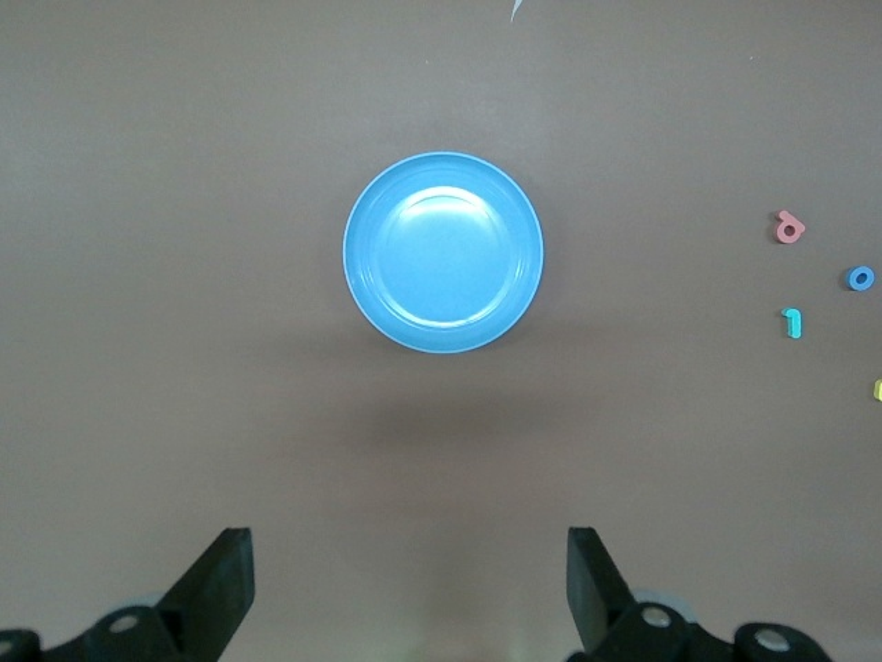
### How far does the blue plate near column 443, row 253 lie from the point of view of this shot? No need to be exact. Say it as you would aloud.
Fifty-four centimetres.

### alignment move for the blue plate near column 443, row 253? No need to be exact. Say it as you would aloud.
One centimetre right and eleven centimetres up.

